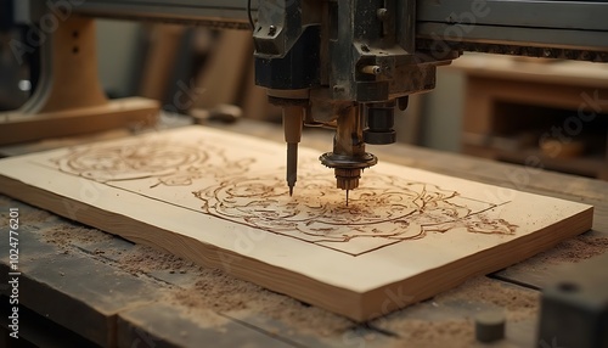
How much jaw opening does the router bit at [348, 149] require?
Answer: 6 centimeters.
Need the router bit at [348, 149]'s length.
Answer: 11 centimeters.
